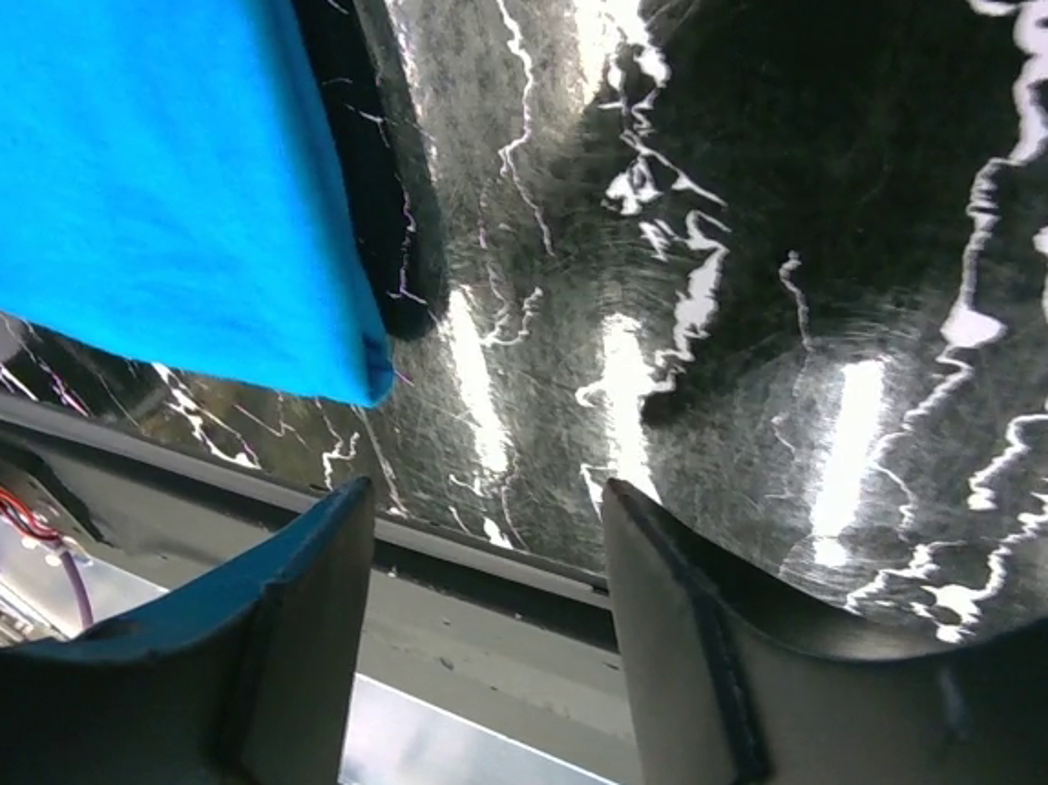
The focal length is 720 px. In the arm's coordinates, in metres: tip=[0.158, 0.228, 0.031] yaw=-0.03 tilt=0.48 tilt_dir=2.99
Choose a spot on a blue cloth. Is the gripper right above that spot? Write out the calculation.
Blue cloth: pixel (125, 172)
Going straight down, the gripper lands at: (535, 420)
Offset right in the picture: about -0.084 m
Offset up in the picture: about 0.052 m
Picture right, in the arm's axes = (cos(yaw), sin(yaw)) = (cos(-0.03), sin(-0.03)) = (1.000, -0.030)
Picture up, in the arm's axes = (-sin(yaw), cos(yaw)) = (0.030, 1.000)
Move = offset right * picture right + offset up * picture up = -0.084 * (1.000, -0.030) + 0.052 * (0.030, 1.000) = (-0.082, 0.055) m
Target = tip + move = (0.158, 0.228) + (-0.082, 0.055) = (0.076, 0.283) m
Distance to move = sqrt((-0.082)^2 + 0.055^2) = 0.099 m
Lined up (within 0.02 m)? 0.099 >= 0.02, so no
